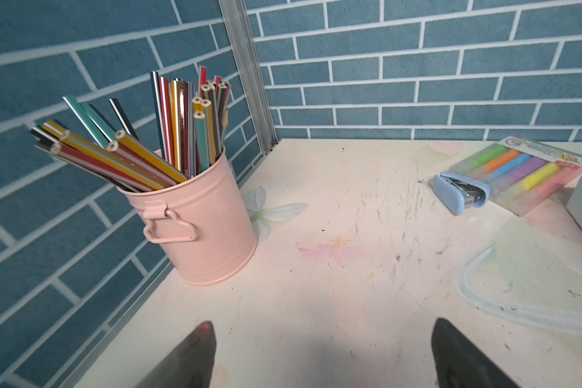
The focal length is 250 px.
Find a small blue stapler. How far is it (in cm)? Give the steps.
Location: (462, 192)
Edges: (453, 212), (465, 176)
Apparent size = √((465 - 453)² + (212 - 176)²) = 38 px
True size ≈ 4.7 cm
Distance from the camera = focal length · true size / apparent size = 250 · 4.7 / 38 = 30.9 cm
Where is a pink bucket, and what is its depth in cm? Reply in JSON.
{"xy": [195, 215], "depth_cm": 22.2}
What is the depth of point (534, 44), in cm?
36.9
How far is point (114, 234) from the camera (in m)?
0.290
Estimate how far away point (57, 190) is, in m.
0.238
